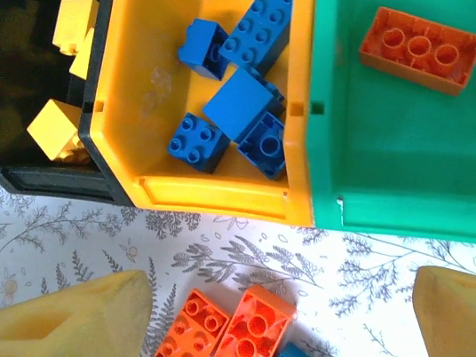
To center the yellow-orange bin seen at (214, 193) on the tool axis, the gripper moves 38 millimetres left and 37 millimetres down.
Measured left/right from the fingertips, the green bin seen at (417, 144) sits 87 millimetres right.
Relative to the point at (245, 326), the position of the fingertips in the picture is higher.
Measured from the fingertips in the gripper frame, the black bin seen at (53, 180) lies 162 millimetres left, 51 millimetres down and 147 millimetres forward.
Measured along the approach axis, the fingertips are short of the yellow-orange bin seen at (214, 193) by 106 millimetres.
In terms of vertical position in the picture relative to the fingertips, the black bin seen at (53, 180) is further up.
